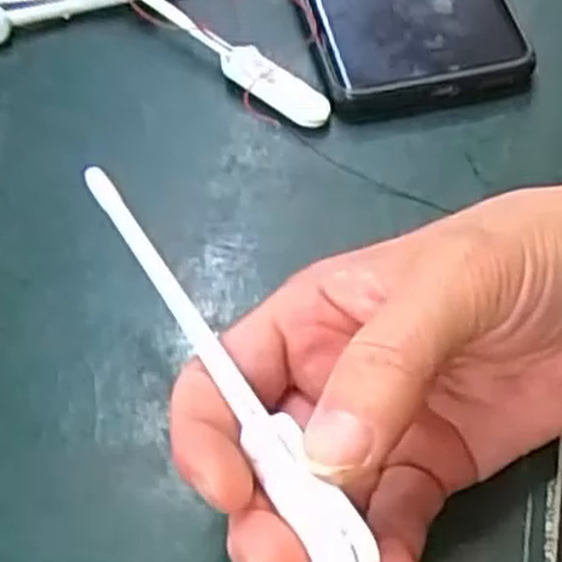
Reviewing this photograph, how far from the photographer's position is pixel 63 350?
12.11 inches

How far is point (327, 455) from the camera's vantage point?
8.16 inches

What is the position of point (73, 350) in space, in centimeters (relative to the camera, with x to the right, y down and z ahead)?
(-6.3, 2.2, 30.8)

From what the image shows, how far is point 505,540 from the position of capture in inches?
10.28

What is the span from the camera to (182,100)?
37.0 cm

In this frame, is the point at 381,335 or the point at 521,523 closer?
the point at 381,335

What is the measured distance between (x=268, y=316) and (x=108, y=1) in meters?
0.189

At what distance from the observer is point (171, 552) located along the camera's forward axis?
10.43 inches

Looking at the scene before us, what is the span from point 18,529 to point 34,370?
52 mm

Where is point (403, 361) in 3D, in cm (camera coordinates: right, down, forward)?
(2.6, 1.7, 20.8)

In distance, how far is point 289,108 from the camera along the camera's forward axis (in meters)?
0.357

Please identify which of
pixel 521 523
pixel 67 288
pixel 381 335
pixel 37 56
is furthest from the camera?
pixel 37 56

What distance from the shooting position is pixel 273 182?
1.126 feet

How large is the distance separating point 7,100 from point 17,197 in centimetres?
4.6

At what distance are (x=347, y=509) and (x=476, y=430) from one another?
2.68 inches

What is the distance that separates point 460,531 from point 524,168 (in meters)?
0.139

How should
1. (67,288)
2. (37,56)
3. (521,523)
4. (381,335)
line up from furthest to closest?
(37,56) > (67,288) > (521,523) > (381,335)

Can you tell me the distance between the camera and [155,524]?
0.270 meters

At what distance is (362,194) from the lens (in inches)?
13.37

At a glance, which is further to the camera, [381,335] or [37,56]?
[37,56]

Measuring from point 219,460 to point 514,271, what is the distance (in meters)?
0.082

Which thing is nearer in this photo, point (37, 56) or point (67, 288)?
point (67, 288)

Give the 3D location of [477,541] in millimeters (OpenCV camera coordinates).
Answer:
(55, 73, 261)
